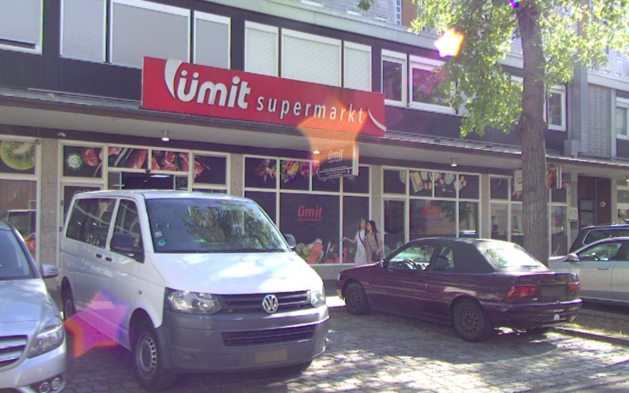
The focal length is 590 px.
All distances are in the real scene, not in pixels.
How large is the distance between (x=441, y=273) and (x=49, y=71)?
910 cm

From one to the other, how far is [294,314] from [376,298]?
4.65 metres

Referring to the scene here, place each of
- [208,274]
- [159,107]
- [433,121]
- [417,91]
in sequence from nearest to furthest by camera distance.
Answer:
[208,274], [159,107], [433,121], [417,91]

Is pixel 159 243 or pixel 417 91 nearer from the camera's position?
pixel 159 243

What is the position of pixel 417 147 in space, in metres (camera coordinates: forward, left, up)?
(16.13, -2.67, 1.23)

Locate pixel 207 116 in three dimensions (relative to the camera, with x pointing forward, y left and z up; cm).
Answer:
(1225, 225, 161)

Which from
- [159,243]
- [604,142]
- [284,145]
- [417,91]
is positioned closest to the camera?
[159,243]

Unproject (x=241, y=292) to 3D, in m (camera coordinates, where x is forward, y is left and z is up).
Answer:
(5.39, 0.68, -0.85)

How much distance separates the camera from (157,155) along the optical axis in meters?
13.8

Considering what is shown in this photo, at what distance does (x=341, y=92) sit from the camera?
14343 mm

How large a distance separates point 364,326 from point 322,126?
5.78 m

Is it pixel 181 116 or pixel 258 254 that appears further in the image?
pixel 181 116

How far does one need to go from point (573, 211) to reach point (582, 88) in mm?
4463

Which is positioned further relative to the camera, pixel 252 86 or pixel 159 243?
pixel 252 86

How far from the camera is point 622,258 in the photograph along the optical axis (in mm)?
12051

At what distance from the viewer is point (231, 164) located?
587 inches

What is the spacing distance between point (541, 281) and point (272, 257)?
170 inches

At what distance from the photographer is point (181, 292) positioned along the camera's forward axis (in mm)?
5221

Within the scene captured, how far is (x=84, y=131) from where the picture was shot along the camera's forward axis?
12794mm

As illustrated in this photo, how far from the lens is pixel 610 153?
24.4m

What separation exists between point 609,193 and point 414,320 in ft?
56.6

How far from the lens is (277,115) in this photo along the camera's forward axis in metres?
13.2

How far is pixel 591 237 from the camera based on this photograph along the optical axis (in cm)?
1251
